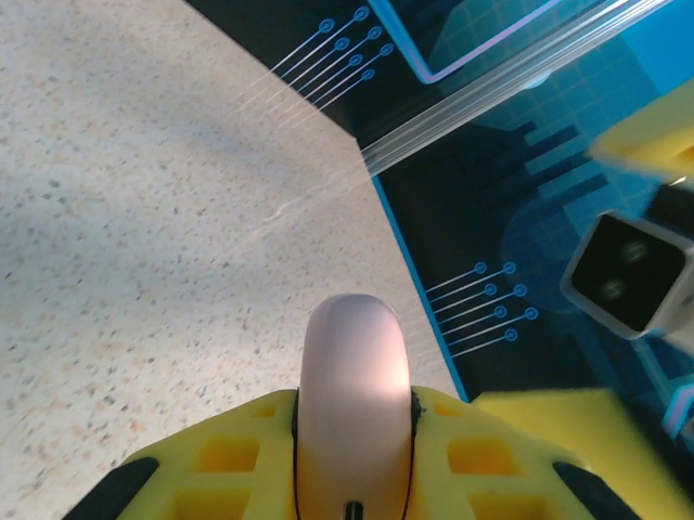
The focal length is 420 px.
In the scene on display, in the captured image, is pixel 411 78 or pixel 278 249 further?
pixel 411 78

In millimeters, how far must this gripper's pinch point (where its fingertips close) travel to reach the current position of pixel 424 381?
425

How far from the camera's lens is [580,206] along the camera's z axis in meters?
0.602

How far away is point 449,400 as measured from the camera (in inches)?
3.30

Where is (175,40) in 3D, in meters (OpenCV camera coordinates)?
(-0.145, -0.185, 0.353)

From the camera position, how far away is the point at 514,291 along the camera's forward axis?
0.628 metres

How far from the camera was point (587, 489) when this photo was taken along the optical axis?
0.198ft

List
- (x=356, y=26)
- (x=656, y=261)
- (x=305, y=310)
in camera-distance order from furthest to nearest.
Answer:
(x=356, y=26) > (x=305, y=310) > (x=656, y=261)

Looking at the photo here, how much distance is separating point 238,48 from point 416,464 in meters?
0.492

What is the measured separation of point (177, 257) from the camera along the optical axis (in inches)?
9.75

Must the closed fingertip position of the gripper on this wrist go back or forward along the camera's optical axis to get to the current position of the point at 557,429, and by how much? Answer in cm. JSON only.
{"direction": "forward", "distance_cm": 3.2}

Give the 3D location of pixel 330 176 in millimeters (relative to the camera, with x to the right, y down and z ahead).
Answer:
(-21, -104, 529)

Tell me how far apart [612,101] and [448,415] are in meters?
0.684

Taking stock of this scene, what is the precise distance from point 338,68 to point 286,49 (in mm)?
82

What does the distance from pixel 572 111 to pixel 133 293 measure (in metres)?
0.651

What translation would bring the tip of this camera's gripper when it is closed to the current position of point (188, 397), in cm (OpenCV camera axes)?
(-8.1, 3.5, 11.9)

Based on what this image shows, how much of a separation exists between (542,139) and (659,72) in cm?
16.6

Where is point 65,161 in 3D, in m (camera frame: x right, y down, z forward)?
(-0.142, -0.049, 0.210)

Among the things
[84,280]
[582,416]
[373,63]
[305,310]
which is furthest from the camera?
[373,63]

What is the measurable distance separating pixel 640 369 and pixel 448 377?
0.245m

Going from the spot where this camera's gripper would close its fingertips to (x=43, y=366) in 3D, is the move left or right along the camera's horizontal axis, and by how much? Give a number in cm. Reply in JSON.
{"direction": "left", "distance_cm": 11.9}

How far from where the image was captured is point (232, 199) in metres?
0.322

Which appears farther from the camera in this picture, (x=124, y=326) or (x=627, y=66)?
(x=627, y=66)

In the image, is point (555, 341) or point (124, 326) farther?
point (555, 341)

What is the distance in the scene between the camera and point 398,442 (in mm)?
69

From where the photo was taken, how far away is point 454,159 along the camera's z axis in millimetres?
702

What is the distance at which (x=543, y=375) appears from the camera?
593mm
